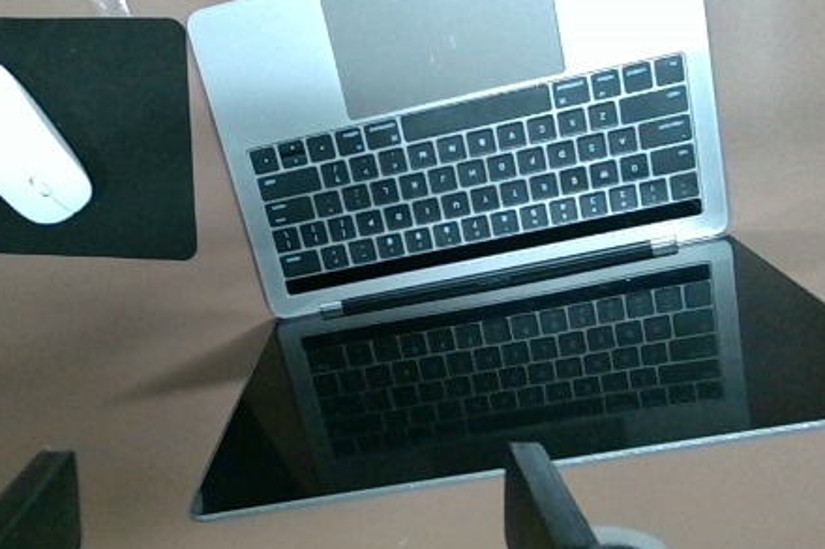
Prompt: To give the mouse more sideways clearance from the laptop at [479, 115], which way should the mouse be slid in the image, right or left?
Response: left

Prompt: Is this statement true or false: the laptop is not to the left of the mouse?
Response: true

